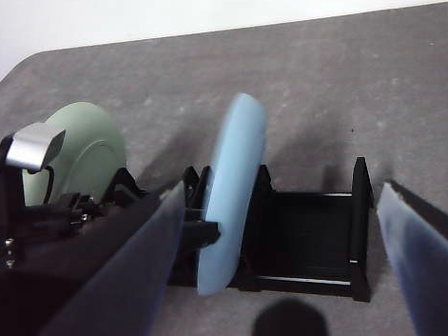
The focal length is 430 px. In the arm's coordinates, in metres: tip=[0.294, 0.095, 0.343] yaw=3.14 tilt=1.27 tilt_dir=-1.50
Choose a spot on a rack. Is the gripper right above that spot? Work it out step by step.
Rack: pixel (313, 235)
Where the gripper would land: below the picture
Error right in the picture ≈ -0.033 m
Error up in the picture ≈ 0.197 m
Picture right, in the arm's axes = (cos(yaw), sin(yaw)) = (cos(3.14), sin(3.14)) = (-1.000, 0.002)
Picture up, in the arm's axes = (-sin(yaw), cos(yaw)) = (-0.002, -1.000)
Move = error right × picture right + error up × picture up = -0.033 × (-1.000, 0.002) + 0.197 × (-0.002, -1.000) = (0.033, -0.197) m
Goal = tip + move = (0.294, 0.095) + (0.033, -0.197) = (0.327, -0.102) m
Distance to move = √(0.033² + (-0.197)²) = 0.200 m
Lined up (within 0.02 m)? 0.200 ≥ 0.02, so no
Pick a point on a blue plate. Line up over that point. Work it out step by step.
Blue plate: pixel (230, 184)
Where the gripper would land: below the picture
Error right in the picture ≈ -0.076 m
Error up in the picture ≈ 0.142 m
Picture right, in the arm's axes = (cos(yaw), sin(yaw)) = (cos(3.14), sin(3.14)) = (-1.000, 0.002)
Picture up, in the arm's axes = (-sin(yaw), cos(yaw)) = (-0.002, -1.000)
Move = error right × picture right + error up × picture up = -0.076 × (-1.000, 0.002) + 0.142 × (-0.002, -1.000) = (0.076, -0.142) m
Goal = tip + move = (0.294, 0.095) + (0.076, -0.142) = (0.370, -0.047) m
Distance to move = √(0.076² + (-0.142)²) = 0.161 m
Lined up to begin with (within 0.02 m)? 0.161 ≥ 0.02, so no
